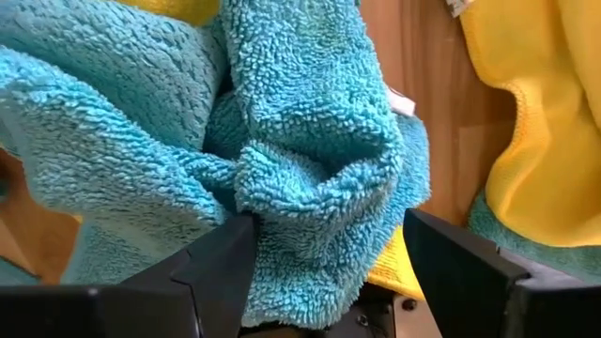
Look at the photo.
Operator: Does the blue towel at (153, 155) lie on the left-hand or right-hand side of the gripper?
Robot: From what I can see, left.
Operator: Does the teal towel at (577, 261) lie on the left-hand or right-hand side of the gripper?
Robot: From what I can see, right.
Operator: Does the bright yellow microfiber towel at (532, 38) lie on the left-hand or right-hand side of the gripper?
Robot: From what I can see, right.
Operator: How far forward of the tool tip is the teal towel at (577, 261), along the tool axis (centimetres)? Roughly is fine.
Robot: Approximately 5 centimetres.
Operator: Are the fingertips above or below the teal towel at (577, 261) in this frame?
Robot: The fingertips appear above the teal towel at (577, 261) in the frame.
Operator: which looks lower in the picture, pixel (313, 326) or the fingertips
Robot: Pixel (313, 326) is lower in the picture.
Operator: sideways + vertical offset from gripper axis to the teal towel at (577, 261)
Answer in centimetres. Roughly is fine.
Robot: Move 15 centimetres right and 6 centimetres down.
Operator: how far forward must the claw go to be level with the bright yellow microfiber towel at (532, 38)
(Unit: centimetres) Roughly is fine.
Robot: The bright yellow microfiber towel at (532, 38): 6 centimetres.
